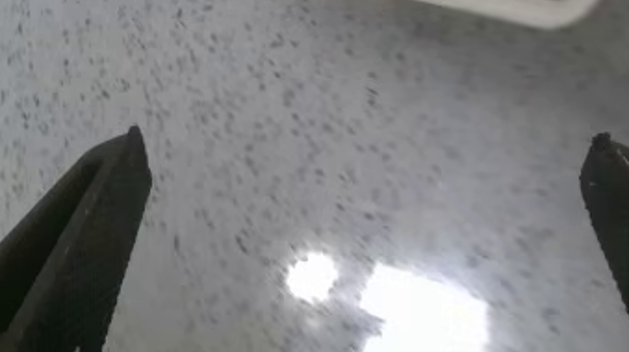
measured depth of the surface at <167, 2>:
28.2 centimeters
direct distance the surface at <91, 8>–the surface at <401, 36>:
14.9 centimeters
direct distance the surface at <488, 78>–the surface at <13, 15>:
23.2 centimeters
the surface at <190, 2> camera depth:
27.9 centimeters
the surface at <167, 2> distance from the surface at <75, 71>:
5.9 centimeters
